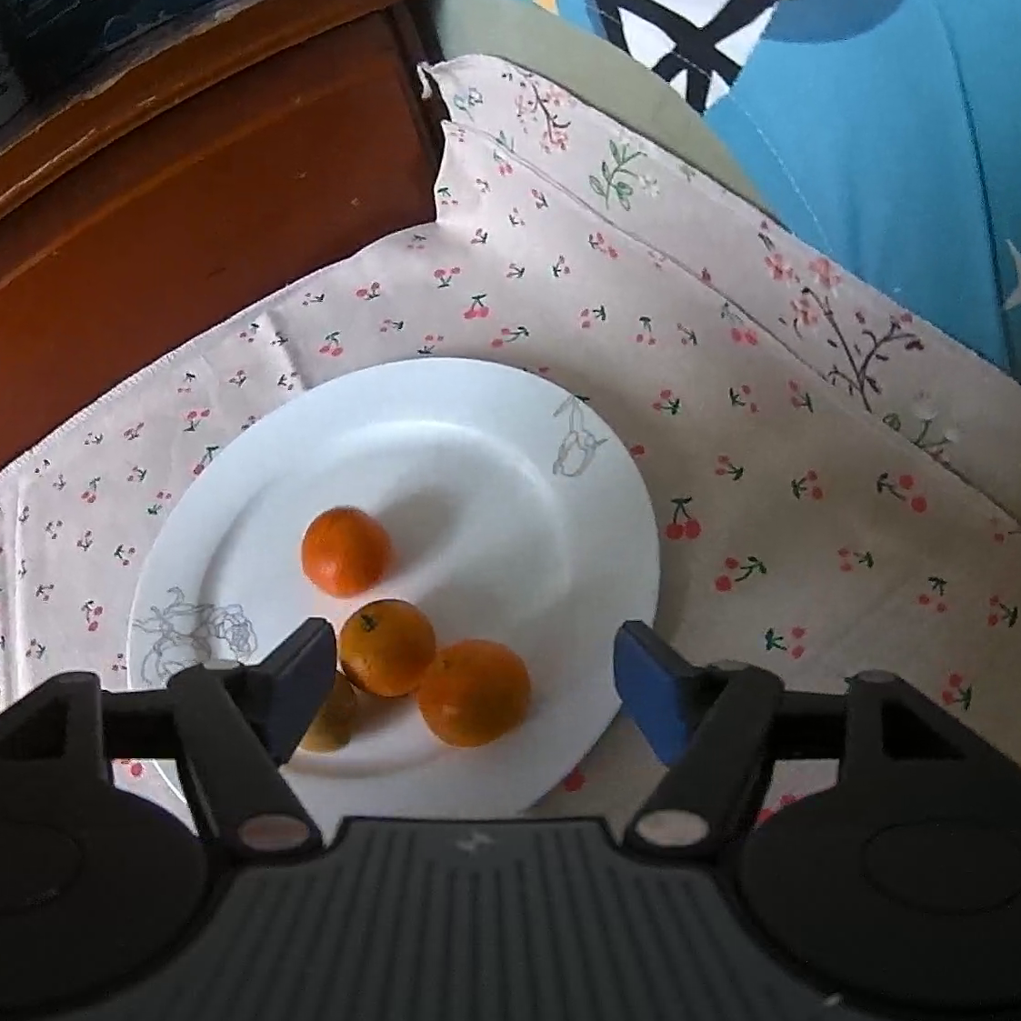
Next: the orange at column 473, row 697 or the white plate at column 514, row 508, which is closer to the camera?
The orange.
What's the minimum gripper opening that fits around the orange at column 473, row 697? No need to be exact. Spell it out.
Three centimetres.
